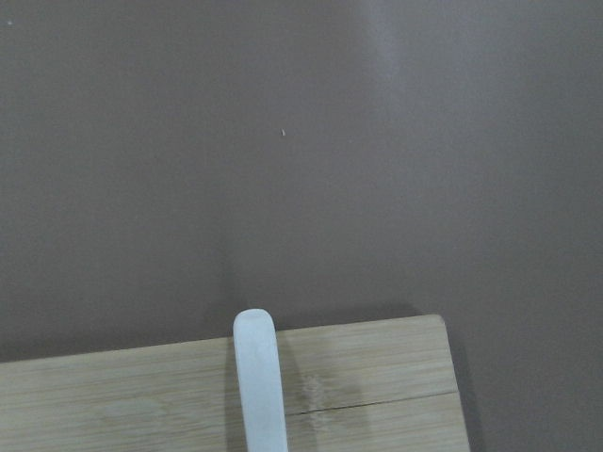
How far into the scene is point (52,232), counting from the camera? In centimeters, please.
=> 20.7
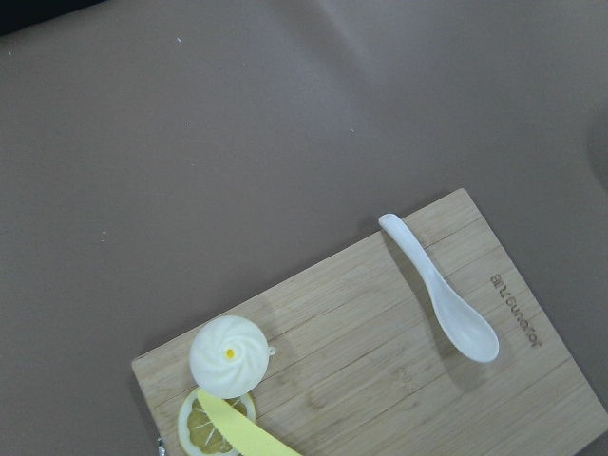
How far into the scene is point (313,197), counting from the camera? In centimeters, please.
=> 41.7
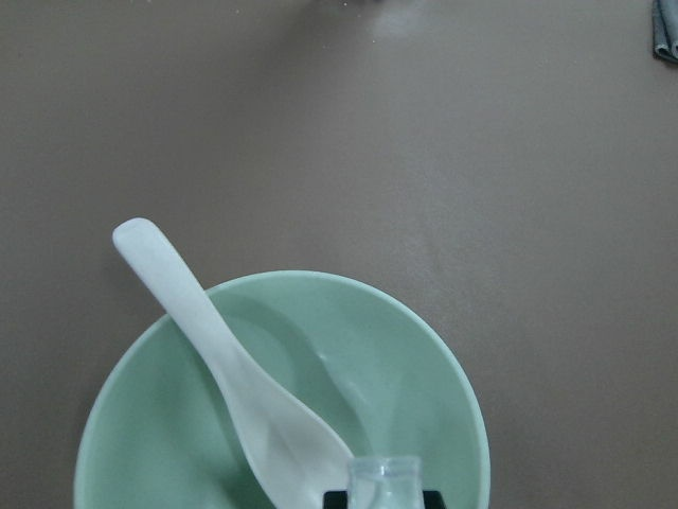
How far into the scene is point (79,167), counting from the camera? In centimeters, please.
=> 31.6
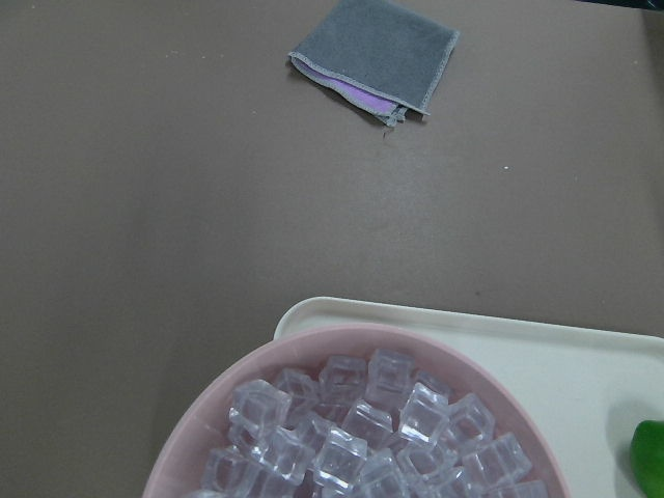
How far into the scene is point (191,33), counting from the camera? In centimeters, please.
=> 45.4
